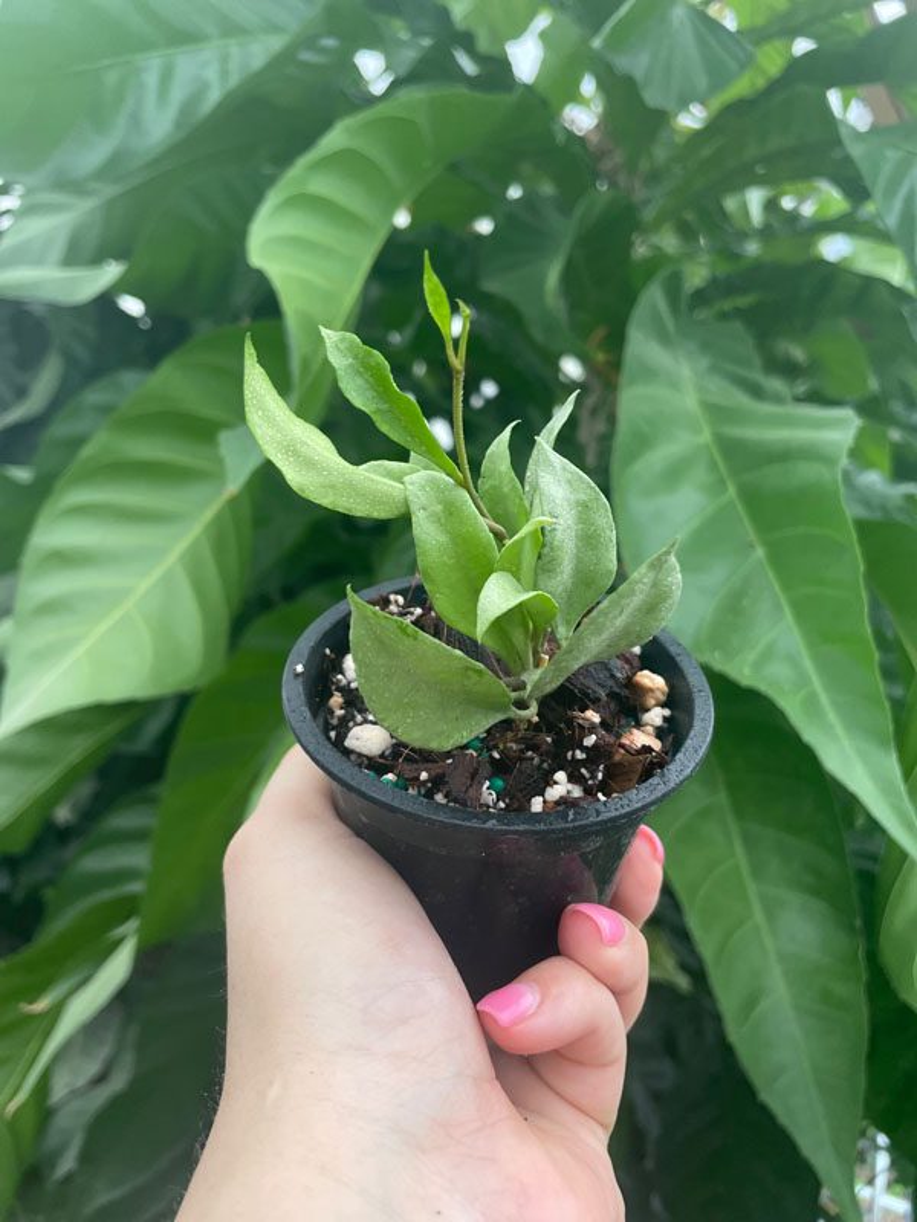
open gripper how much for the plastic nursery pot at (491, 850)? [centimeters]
Maybe 9.9 centimeters.
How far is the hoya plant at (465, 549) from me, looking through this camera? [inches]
10.7 inches.
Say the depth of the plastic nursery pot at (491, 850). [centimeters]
30.0 centimeters or so.
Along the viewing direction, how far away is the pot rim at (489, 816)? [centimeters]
28.4 centimeters from the camera.
